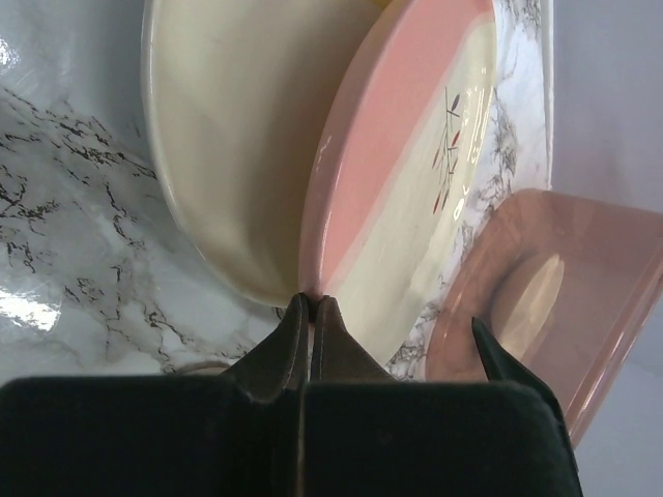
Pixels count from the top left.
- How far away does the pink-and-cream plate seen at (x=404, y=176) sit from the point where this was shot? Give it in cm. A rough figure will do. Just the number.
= 19
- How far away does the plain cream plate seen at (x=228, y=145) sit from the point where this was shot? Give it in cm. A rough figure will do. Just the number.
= 18
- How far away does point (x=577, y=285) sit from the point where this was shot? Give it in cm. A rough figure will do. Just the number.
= 36
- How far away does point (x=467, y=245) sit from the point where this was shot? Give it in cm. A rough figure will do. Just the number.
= 44
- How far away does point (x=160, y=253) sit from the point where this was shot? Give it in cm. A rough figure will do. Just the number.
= 19
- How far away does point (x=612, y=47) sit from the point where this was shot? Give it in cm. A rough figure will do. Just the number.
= 38
